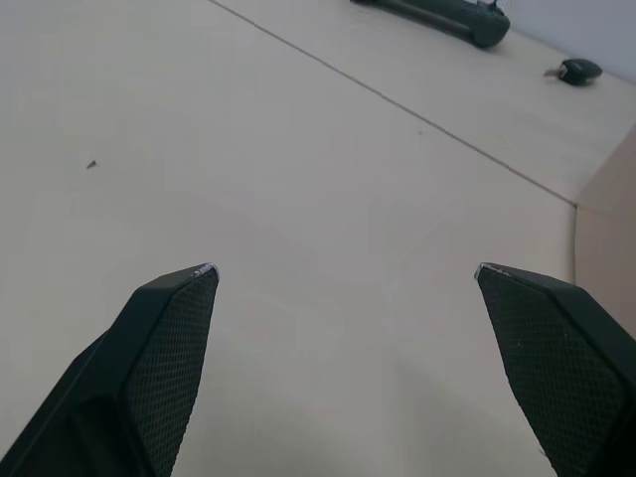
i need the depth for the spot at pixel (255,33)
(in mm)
362 mm
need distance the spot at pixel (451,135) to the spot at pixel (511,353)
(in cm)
25.9 cm
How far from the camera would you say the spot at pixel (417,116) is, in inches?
12.6 in
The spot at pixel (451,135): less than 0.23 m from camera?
No
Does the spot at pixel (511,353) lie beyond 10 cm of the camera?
No
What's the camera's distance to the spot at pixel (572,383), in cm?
6.5 cm
